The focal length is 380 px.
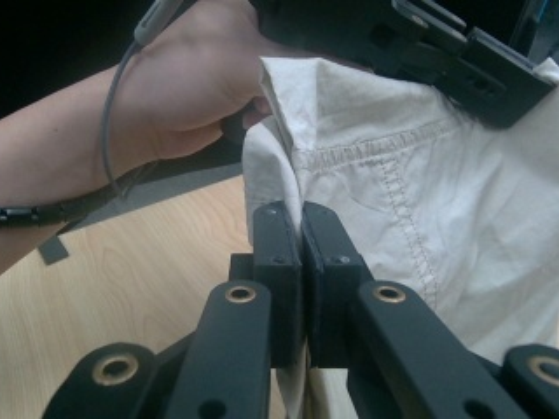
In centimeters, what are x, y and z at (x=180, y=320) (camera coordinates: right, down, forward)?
(-7.6, 8.5, 28.7)

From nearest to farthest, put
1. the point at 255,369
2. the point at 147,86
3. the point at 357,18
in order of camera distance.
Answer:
the point at 255,369, the point at 357,18, the point at 147,86

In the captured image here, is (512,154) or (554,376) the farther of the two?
(512,154)

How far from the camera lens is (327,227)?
0.089 meters

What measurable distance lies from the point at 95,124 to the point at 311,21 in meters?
0.111

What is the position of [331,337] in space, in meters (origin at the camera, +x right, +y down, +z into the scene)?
(0.010, 0.025, 0.076)

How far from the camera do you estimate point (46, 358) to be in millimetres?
256

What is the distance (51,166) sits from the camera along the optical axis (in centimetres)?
18.0

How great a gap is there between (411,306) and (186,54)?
0.485 ft

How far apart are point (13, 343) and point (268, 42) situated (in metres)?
0.274

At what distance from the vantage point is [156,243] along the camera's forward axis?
0.360 m

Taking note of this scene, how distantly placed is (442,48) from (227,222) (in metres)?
0.285

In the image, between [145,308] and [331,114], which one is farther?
[145,308]

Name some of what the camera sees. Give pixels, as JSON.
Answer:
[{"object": "cloth", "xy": [414, 201]}]

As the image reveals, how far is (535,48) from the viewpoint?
1.388 m

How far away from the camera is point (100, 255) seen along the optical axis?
1.121 ft

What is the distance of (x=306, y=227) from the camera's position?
0.091 m

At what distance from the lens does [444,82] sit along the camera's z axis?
0.143 metres
